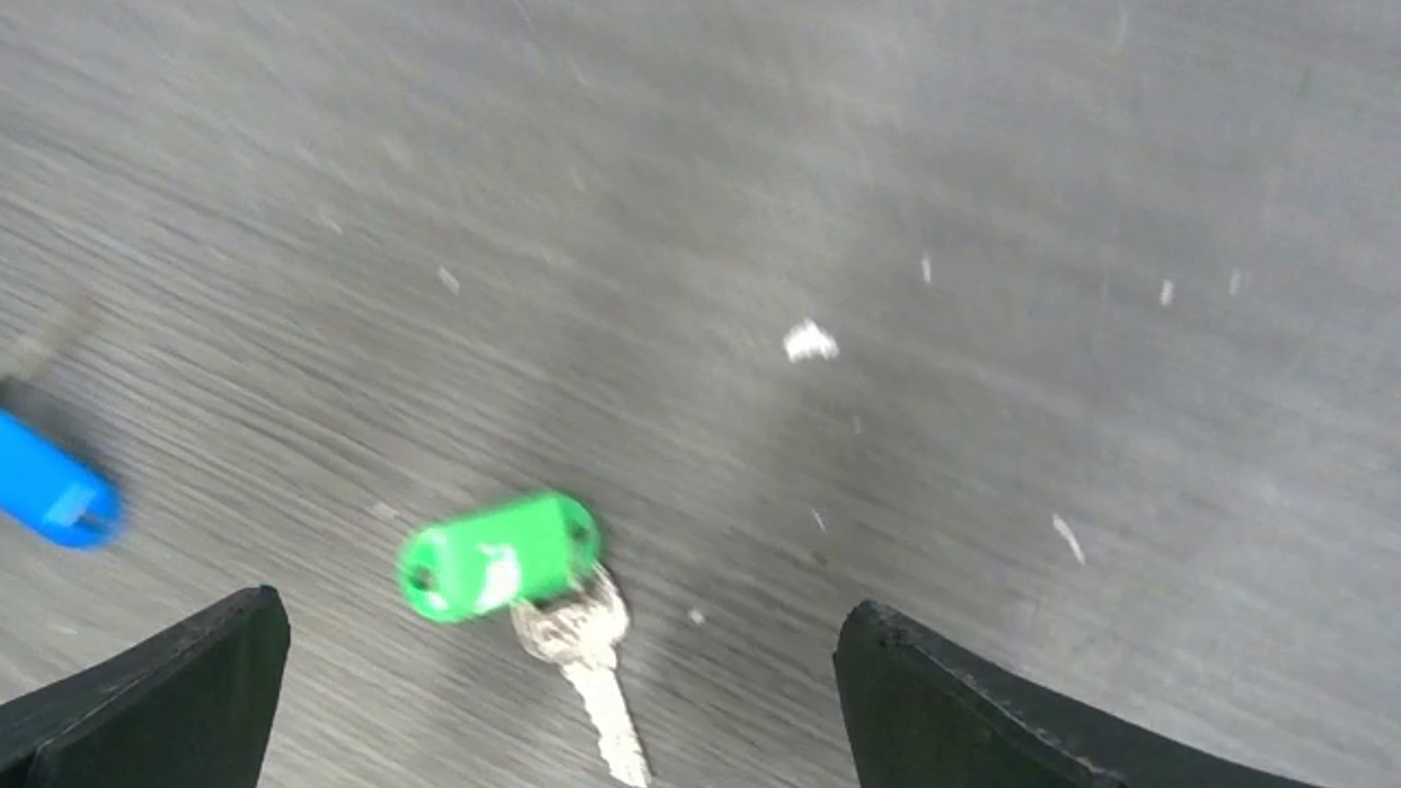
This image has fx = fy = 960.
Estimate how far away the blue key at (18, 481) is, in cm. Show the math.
True size ≈ 1.9 cm
Edge pixels: (1, 508), (46, 440)
Size in the image = √((46 - 1)² + (508 - 440)²) = 82 px
Distance = focal length · true size / size in the image = 960 · 1.9 / 82 = 22.2 cm
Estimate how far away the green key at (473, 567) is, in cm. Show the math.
True size ≈ 4.8 cm
Edge pixels: (404, 588), (598, 530)
Size in the image = √((598 - 404)² + (588 - 530)²) = 202 px
Distance = focal length · true size / size in the image = 960 · 4.8 / 202 = 22.8 cm
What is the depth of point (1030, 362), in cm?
19.0
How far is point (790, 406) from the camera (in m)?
0.20
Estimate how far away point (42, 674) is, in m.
0.26
